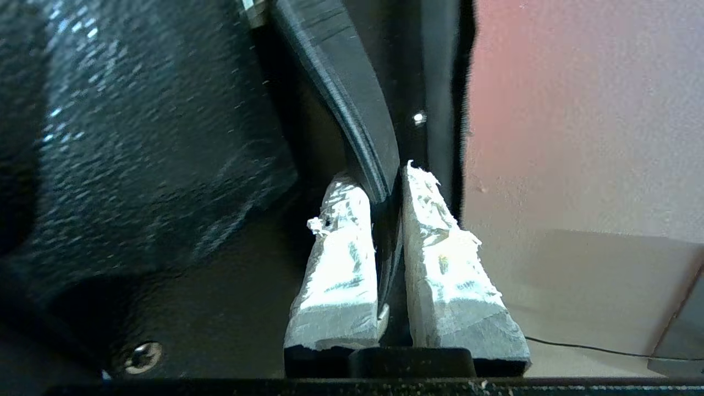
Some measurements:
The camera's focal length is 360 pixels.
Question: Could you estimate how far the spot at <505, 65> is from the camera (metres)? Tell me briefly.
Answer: From the lens, the spot at <505, 65> is about 0.344m away.

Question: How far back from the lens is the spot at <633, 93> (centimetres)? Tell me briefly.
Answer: From the lens, the spot at <633, 93> is about 29.7cm away.

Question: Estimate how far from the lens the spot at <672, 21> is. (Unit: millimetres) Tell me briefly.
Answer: From the viewpoint of this photo, the spot at <672, 21> is 262mm away.

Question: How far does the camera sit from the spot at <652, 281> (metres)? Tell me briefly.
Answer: Seen from the camera, the spot at <652, 281> lies at a depth of 0.370m.

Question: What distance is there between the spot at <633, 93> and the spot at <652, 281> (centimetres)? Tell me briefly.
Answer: The Euclidean distance from the spot at <633, 93> to the spot at <652, 281> measures 20.5cm.

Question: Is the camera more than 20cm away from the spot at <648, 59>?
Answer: Yes.

